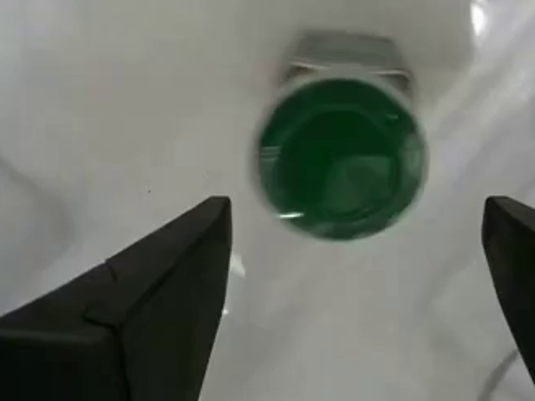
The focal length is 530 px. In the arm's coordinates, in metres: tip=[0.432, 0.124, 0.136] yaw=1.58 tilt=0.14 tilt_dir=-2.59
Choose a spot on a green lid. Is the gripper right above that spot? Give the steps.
Green lid: at (341, 150)
Where the gripper would land: (358, 172)
Offset right in the image ≈ -0.004 m
Offset up in the image ≈ 0.006 m
Image right, in the arm's axes = (cos(yaw), sin(yaw)) = (cos(1.58), sin(1.58)) = (-0.009, 1.000)
Image up, in the arm's axes = (-sin(yaw), cos(yaw)) = (-1.000, -0.009)
Move = offset right × image right + offset up × image up = -0.004 × (-0.009, 1.000) + 0.006 × (-1.000, -0.009) = (-0.006, -0.004) m
Target = tip + move = (0.432, 0.124) + (-0.006, -0.004) = (0.426, 0.120) m
Length of the move = √((-0.006)² + (-0.004)²) = 0.007 m
Lined up (within 0.02 m)? 0.007 < 0.02, so yes
